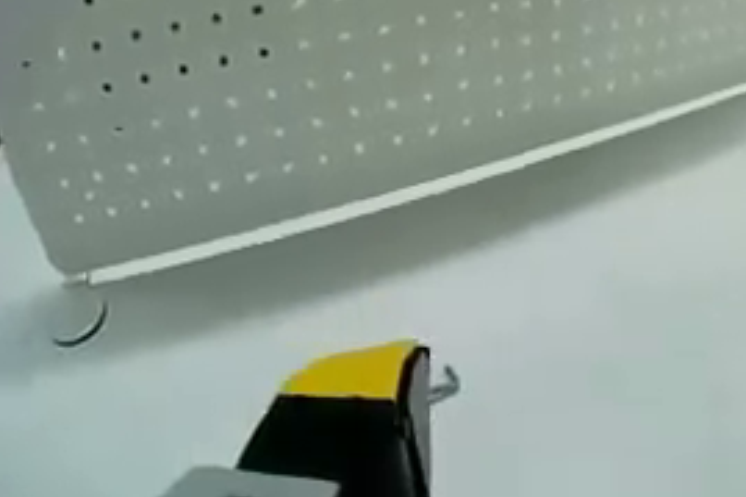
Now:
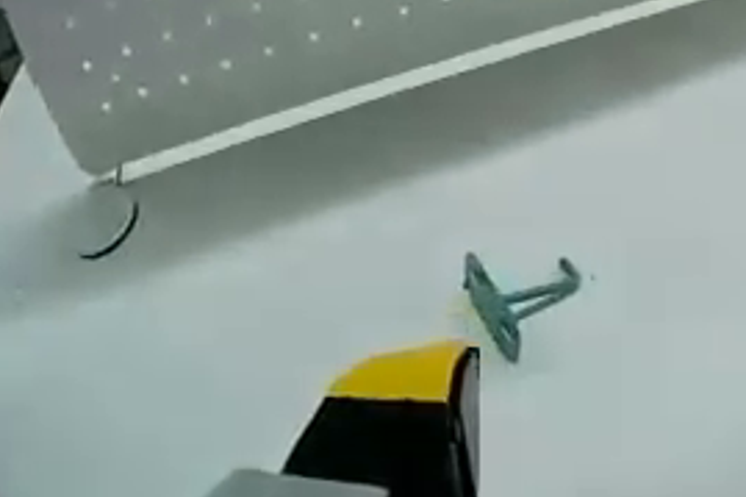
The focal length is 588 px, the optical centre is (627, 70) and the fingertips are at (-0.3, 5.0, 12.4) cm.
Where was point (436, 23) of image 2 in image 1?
[353, 170]
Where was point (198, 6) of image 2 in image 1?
[157, 146]
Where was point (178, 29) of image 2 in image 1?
[141, 163]
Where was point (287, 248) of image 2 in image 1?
[243, 345]
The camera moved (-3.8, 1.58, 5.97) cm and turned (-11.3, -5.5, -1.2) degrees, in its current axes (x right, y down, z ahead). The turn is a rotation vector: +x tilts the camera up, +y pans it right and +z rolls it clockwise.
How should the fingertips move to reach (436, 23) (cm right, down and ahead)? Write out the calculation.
Same point in image 1: (353, 170)
Lens distortion: too large to triangulate
Depth ~ 31.9 cm
Right of the camera ~ -10.8 cm
Down from the camera ~ -2.7 cm
From the fingertips = (right, down, depth) - fingertips = (-10.8, -2.7, 31.9) - (-0.3, 5.0, 12.4) = (-10.5, -7.7, 19.5) cm
Between the fingers? no
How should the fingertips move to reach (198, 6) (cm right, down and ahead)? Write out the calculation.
Same point in image 1: (157, 146)
Lens distortion: too large to triangulate
Depth ~ 23.4 cm
Right of the camera ~ -21.4 cm
Down from the camera ~ -3.2 cm
From the fingertips = (right, down, depth) - fingertips = (-21.4, -3.2, 23.4) - (-0.3, 5.0, 12.4) = (-21.1, -8.2, 11.0) cm
Between the fingers? no
